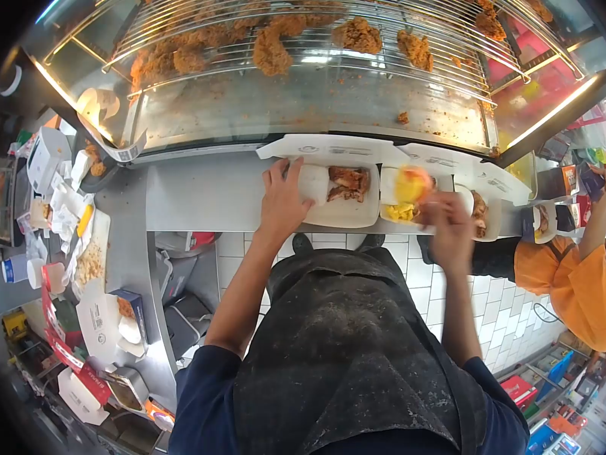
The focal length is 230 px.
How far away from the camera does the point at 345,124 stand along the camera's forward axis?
384 millimetres

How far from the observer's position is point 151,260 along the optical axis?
0.552 meters

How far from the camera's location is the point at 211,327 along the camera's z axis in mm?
358

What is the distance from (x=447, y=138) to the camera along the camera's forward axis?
0.382m

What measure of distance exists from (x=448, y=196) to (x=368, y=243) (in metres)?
0.980

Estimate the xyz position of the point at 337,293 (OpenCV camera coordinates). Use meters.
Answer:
(0.050, 0.098, 0.335)

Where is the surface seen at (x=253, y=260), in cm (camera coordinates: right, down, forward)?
(-8.5, 5.7, 39.3)

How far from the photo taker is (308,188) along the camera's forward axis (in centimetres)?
47.1

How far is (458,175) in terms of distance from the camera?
1.657 ft

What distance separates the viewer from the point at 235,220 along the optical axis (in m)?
0.533

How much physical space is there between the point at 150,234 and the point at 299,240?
0.844 meters

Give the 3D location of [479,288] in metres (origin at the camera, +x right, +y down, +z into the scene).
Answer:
(1.275, 0.437, 1.300)

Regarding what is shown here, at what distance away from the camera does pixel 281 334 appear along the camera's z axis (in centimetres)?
27.1

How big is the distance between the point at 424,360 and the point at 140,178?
71.8cm

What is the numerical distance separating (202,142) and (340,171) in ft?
0.961

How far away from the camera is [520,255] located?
57.3 centimetres
